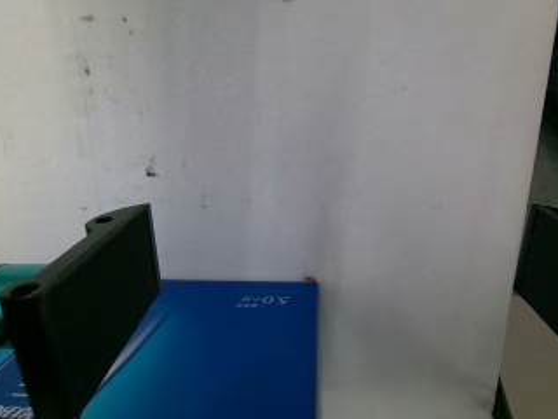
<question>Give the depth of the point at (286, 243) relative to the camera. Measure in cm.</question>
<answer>Approx. 27.3 centimetres.</answer>
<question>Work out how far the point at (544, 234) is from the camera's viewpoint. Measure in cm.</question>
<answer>Approx. 8.6 centimetres.</answer>
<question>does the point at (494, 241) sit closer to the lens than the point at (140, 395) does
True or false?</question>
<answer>False.</answer>
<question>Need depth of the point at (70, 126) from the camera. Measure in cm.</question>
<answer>Approx. 26.5 centimetres.</answer>
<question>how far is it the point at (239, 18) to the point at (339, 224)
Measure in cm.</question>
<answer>Approx. 14.8 centimetres.</answer>
